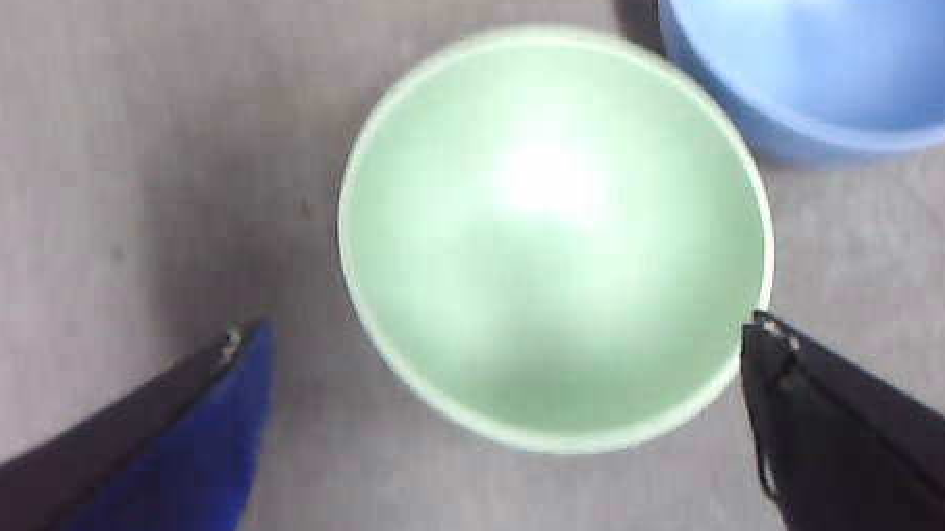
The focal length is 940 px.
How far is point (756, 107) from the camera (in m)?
0.358
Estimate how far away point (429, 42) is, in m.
0.443
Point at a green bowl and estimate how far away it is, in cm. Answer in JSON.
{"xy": [556, 221], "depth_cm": 39.8}
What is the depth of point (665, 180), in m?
0.375
